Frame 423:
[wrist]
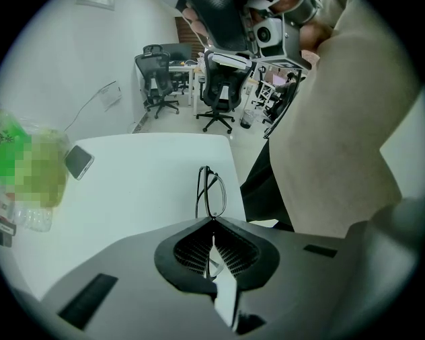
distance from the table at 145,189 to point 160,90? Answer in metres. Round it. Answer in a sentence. The estimated distance from point 160,90 to the table at 145,189 is 1.77 meters.
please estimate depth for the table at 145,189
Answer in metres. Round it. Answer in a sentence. The camera is separated from the table at 145,189 by 0.17 meters.
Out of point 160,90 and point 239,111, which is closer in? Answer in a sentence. Of point 160,90 and point 239,111, the shallower in depth is point 160,90.
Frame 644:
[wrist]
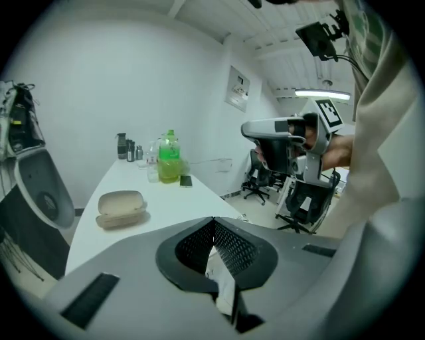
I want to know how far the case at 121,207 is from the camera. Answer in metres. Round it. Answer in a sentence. In camera coordinates, the case at 121,207 has a depth of 0.28 meters.
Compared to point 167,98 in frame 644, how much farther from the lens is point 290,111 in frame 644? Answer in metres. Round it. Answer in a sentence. The depth of point 290,111 in frame 644 minus the depth of point 167,98 in frame 644 comes out to 1.80 meters.
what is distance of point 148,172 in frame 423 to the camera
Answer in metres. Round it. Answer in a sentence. The distance from the camera to point 148,172 in frame 423 is 0.18 meters.
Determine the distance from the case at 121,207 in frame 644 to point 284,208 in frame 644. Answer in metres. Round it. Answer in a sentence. The straight-line distance between the case at 121,207 in frame 644 and point 284,208 in frame 644 is 2.48 meters.
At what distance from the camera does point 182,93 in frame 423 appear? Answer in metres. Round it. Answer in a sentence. Point 182,93 in frame 423 sits 2.14 meters from the camera.
